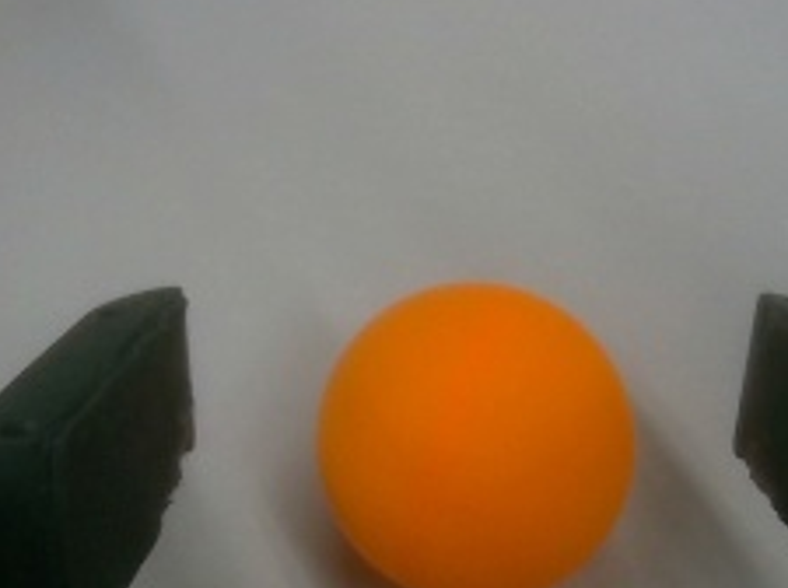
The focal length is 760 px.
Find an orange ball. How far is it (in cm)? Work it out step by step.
Pixel: (478, 442)
Edges: (316, 444), (632, 444)
Span in pixels = 632 - 316 = 316 px
True span ≈ 3.8 cm
Depth = focal length · true span / span in pixels = 760 · 3.8 / 316 = 9.1 cm
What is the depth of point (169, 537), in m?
0.113
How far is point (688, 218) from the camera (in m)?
0.144
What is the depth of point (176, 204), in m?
0.149
